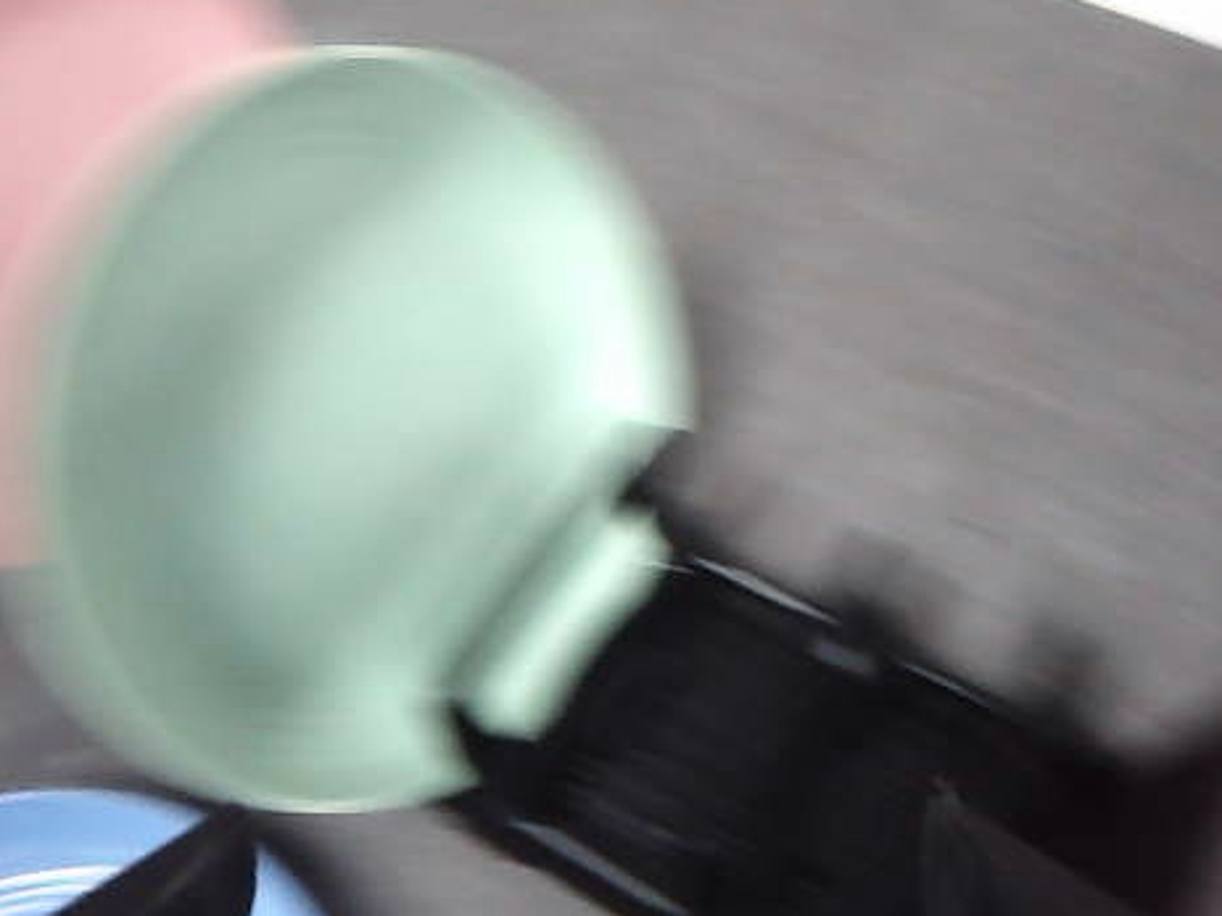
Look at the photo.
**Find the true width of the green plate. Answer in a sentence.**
The width across the green plate works out to 6.0 inches.

